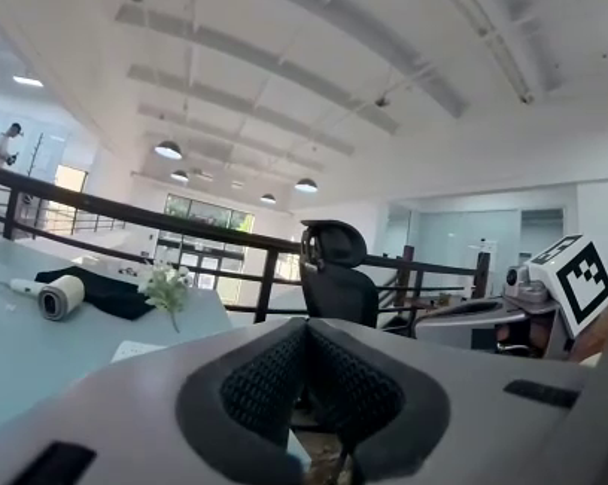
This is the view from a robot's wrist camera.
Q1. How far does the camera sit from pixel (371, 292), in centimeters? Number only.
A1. 63.2

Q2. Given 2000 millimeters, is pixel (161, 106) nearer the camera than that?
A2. No

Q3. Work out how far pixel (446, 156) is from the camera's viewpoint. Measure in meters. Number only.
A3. 3.359

